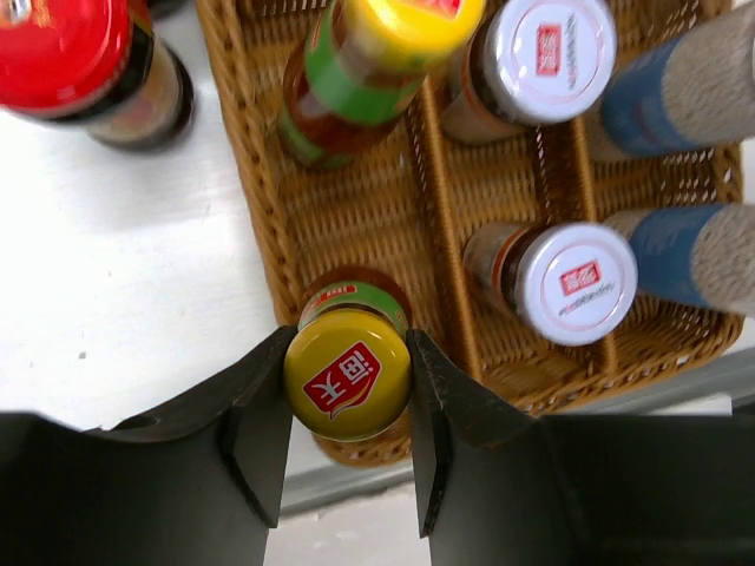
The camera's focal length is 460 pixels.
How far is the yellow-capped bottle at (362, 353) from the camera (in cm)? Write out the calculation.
Physical size ~ 3.0 cm
Endpoints: (287, 353), (408, 353)
Apparent size = 408 - 287 = 121 px
Depth = focal length * physical size / apparent size = 460 * 3.0 / 121 = 11.4 cm
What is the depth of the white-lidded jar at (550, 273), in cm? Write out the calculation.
Physical size ~ 5.6 cm
Endpoints: (550, 228), (550, 340)
Apparent size = 340 - 228 = 112 px
Depth = focal length * physical size / apparent size = 460 * 5.6 / 112 = 23.0 cm
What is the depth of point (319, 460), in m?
0.33
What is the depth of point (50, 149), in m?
0.27
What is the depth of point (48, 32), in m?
0.14
